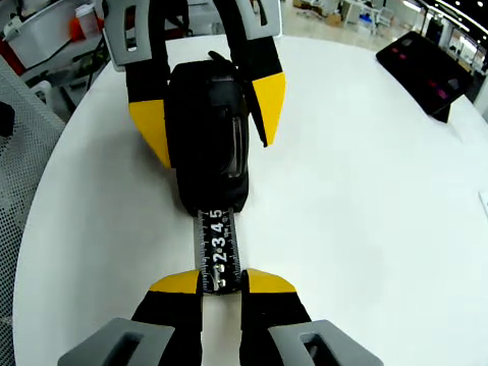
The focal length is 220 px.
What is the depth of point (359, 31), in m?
2.917
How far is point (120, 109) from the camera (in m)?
0.248
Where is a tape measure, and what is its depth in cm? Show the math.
Position in the image: (214, 224)
Edge pixels: (199, 253), (238, 249)
Size in pixels = √((238 - 199)² + (253 - 249)²) = 39 px
Actual size ≈ 2.3 cm
Depth = focal length × actual size / size in pixels = 220 × 2.3 / 39 = 13.0 cm
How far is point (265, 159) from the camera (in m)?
0.188
